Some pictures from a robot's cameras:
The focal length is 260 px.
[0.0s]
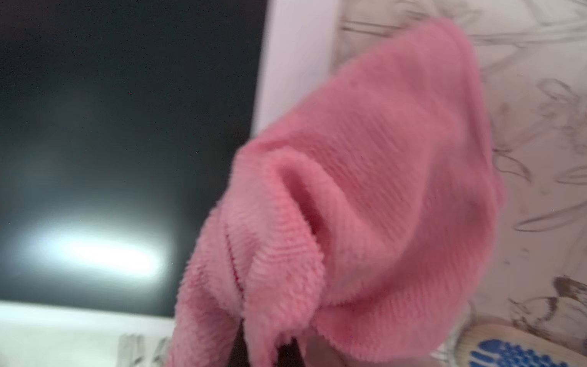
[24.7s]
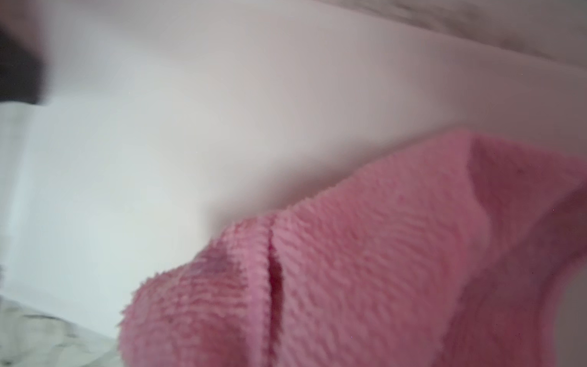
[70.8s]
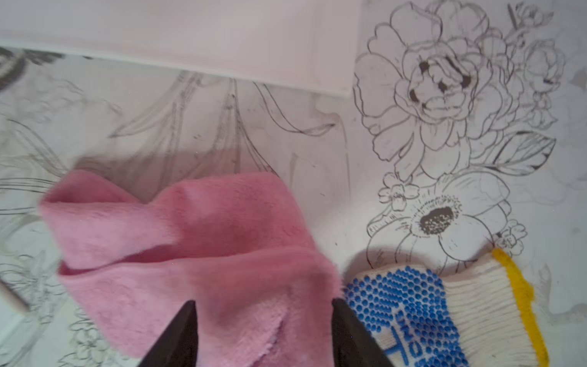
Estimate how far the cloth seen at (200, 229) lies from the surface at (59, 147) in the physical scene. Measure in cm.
10
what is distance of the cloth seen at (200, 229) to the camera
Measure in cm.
14
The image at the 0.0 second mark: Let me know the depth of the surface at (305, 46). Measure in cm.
10
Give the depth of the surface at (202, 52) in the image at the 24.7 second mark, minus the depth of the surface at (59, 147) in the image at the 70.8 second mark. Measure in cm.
-4
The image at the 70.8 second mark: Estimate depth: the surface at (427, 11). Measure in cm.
17
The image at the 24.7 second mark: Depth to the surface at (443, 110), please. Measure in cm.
11
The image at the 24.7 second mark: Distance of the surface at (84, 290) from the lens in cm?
11
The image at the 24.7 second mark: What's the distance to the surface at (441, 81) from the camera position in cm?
10
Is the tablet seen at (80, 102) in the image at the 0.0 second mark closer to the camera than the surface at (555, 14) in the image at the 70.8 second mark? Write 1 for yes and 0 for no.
1
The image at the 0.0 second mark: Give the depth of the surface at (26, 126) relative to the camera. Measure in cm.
8
